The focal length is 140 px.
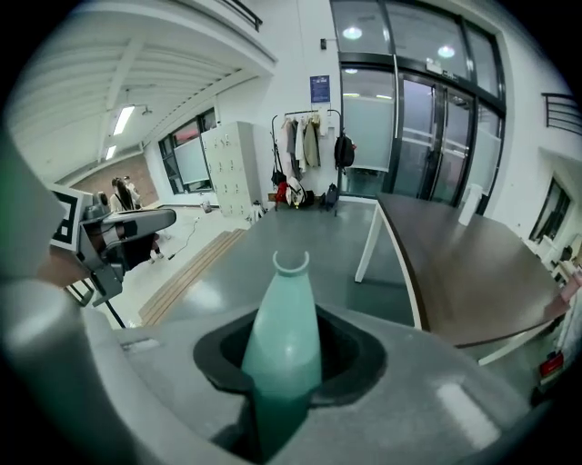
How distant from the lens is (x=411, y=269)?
0.262m

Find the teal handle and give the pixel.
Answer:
(289, 309)

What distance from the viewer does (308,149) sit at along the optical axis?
167.4 centimetres

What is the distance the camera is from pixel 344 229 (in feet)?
5.793

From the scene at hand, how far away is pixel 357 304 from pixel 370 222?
1344 mm

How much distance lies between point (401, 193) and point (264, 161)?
2783 millimetres

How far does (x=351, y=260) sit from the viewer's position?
129.7cm

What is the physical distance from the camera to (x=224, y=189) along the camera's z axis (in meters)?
2.534

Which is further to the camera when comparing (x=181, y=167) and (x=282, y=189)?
(x=181, y=167)

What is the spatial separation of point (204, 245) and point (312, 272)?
1.919m

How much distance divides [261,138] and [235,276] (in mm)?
2379

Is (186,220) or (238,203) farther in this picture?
(186,220)

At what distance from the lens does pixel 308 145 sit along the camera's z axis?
5.427 ft

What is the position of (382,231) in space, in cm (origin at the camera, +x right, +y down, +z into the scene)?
(122.2, -5.5, 166.5)

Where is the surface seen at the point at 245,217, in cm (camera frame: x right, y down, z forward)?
(-96.5, -37.1, 278.2)

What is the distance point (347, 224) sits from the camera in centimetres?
185.1

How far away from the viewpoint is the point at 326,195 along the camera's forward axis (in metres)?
2.150

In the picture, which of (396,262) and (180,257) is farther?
(180,257)
